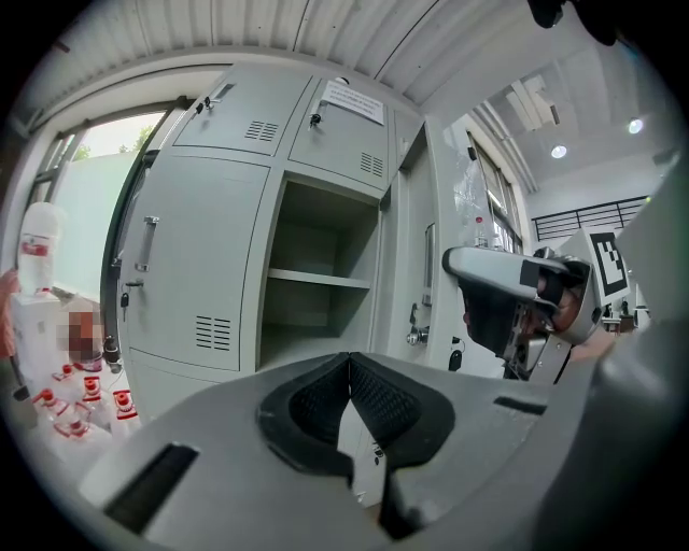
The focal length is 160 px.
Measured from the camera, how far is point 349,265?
0.596 metres

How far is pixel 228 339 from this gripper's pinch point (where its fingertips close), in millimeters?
272

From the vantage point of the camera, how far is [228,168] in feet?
0.844

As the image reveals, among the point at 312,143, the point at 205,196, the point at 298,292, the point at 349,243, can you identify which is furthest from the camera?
the point at 298,292

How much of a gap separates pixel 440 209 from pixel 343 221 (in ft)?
1.531

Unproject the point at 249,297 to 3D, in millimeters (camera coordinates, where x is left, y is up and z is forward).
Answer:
(176, -43, 270)

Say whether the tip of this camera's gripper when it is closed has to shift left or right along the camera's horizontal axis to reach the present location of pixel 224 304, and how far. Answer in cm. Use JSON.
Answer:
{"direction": "left", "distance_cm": 22.6}

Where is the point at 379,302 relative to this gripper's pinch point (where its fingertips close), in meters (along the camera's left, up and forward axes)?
(-0.069, -0.011, 0.248)

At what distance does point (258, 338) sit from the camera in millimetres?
285

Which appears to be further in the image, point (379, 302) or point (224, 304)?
point (379, 302)

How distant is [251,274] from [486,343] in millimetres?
360

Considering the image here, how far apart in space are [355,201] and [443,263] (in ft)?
1.108

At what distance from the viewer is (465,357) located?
453 millimetres

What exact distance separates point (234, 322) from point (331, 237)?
0.580 m

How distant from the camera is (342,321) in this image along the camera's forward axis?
22.58 inches

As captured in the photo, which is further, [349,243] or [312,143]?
[349,243]

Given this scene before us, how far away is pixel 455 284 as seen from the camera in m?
0.133

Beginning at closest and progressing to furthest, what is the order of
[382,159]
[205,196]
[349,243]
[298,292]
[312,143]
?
[205,196] → [312,143] → [382,159] → [349,243] → [298,292]

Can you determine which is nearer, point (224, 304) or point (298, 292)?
point (224, 304)

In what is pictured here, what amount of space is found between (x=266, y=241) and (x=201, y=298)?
0.527 feet

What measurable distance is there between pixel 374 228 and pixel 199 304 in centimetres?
45.1

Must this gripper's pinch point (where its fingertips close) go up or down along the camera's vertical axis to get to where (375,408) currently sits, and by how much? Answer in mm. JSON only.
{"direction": "down", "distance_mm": 22}

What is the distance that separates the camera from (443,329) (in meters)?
0.135

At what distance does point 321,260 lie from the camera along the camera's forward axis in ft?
2.417

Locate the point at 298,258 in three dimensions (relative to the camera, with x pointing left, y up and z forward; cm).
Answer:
(20.4, 6.8, 69.5)

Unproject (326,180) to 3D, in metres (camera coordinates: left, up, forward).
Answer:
(0.042, 0.214, 0.339)

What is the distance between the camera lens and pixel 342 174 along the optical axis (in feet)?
1.166
